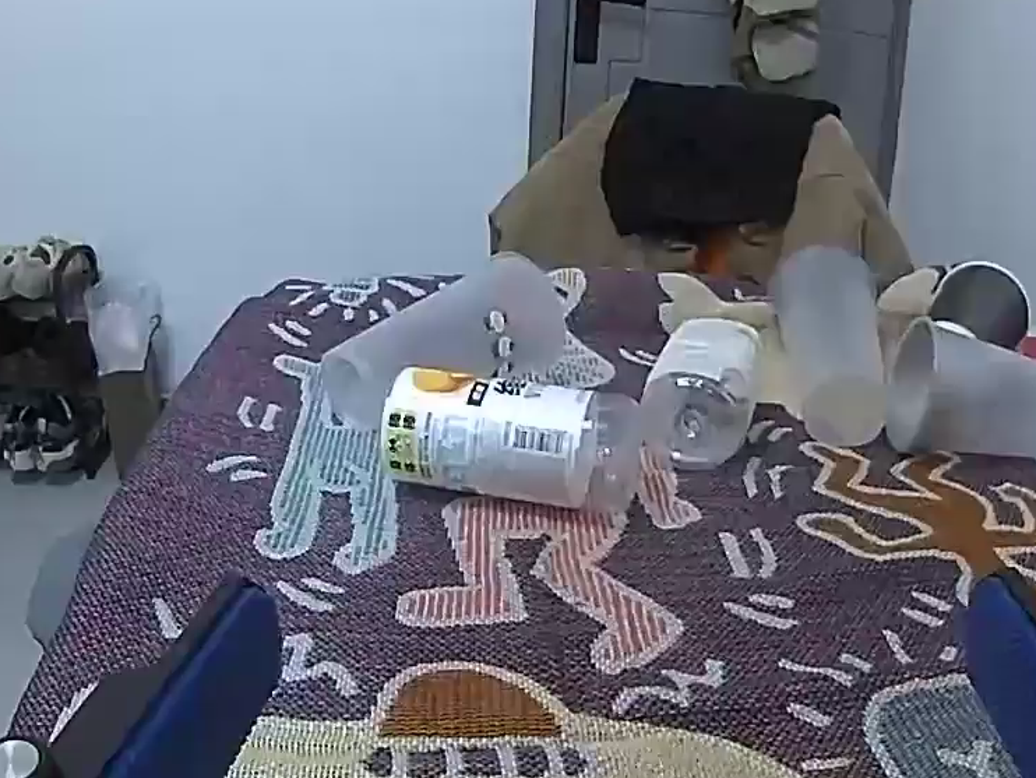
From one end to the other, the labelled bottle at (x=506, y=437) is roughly 13 cm.
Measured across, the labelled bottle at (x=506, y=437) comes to 6 cm.
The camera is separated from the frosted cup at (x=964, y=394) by 50 cm.
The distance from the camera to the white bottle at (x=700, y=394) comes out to 48 cm.
